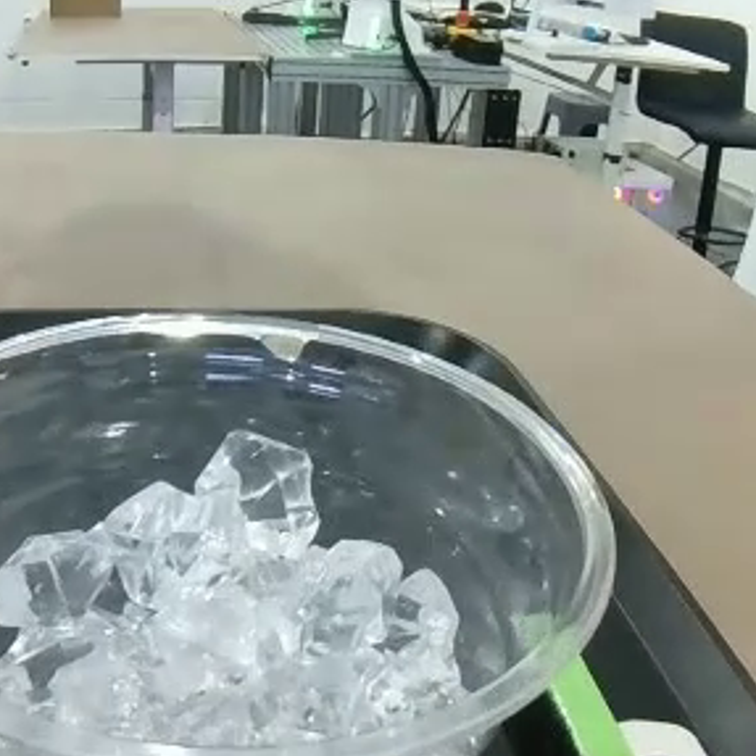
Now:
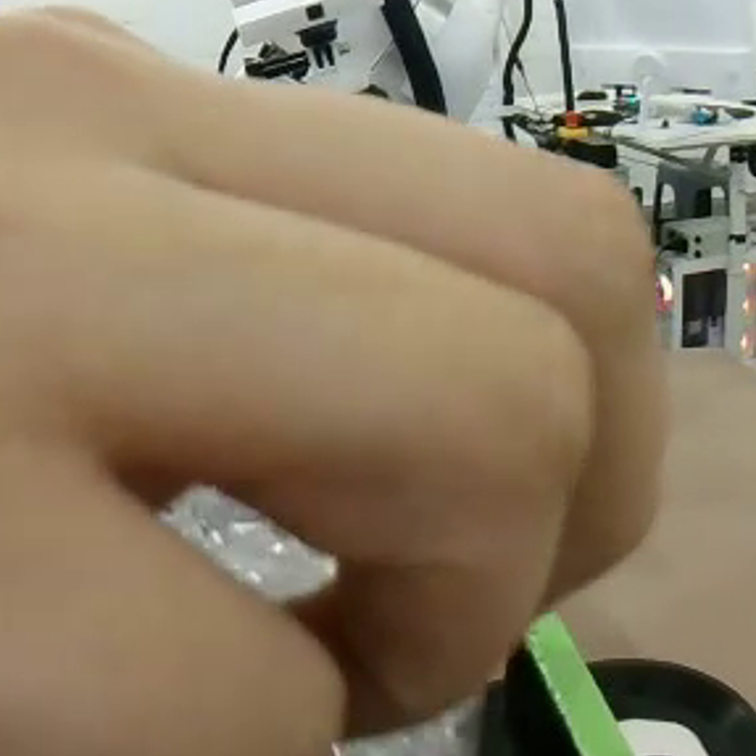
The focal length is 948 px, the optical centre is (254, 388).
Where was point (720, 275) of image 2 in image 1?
hidden
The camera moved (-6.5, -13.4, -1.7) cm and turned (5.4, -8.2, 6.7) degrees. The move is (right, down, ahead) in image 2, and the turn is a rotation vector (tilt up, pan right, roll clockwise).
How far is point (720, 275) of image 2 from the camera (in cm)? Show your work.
In image 1: hidden, so can't triangulate
Estimated depth ≈ 254.3 cm
